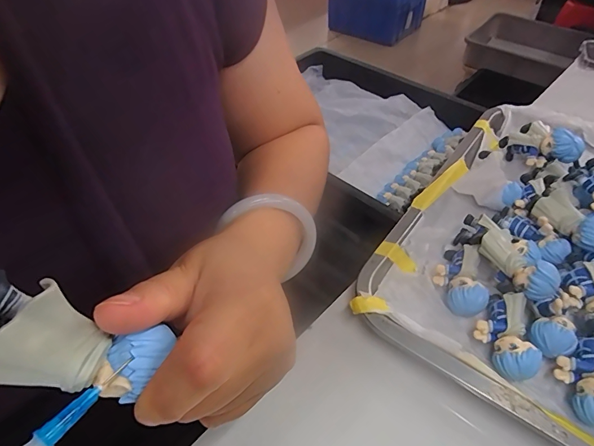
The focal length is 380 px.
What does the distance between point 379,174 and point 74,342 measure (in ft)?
2.282

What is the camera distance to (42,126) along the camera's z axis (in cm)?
15.0

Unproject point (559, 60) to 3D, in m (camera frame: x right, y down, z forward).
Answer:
(1.005, -0.622, 1.446)

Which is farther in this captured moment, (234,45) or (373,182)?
(373,182)

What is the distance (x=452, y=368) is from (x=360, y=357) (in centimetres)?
6.1

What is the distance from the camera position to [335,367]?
26.7 cm

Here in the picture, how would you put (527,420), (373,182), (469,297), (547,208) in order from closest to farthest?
(527,420), (469,297), (547,208), (373,182)

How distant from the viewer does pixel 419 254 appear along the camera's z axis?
12.71 inches

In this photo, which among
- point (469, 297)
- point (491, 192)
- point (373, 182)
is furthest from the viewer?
point (373, 182)

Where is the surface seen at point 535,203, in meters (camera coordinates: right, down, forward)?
(0.196, -0.016, 0.311)

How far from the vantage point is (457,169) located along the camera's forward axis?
0.373 meters

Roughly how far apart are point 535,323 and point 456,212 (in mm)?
128

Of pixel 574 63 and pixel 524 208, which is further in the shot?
pixel 574 63

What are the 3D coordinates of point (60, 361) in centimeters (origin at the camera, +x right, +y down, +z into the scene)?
(-7.0, 4.1, 11.4)

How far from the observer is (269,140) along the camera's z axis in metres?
0.289

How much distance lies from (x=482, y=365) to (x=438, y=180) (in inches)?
7.02

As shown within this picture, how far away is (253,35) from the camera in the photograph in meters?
0.230

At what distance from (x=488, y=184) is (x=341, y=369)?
0.217m

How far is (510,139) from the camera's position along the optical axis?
15.20 inches

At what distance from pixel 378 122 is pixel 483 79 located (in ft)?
2.831

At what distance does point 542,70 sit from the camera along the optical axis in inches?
51.26

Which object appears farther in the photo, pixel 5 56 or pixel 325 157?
pixel 325 157

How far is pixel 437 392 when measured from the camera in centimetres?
25.2
